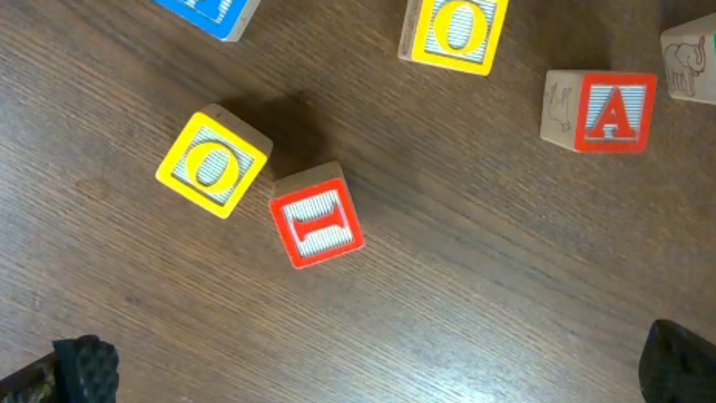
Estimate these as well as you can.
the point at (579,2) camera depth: 205 mm
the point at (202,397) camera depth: 245 mm
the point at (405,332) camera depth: 243 mm
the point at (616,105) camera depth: 187 mm
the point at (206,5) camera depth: 166 mm
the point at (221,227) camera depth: 220 mm
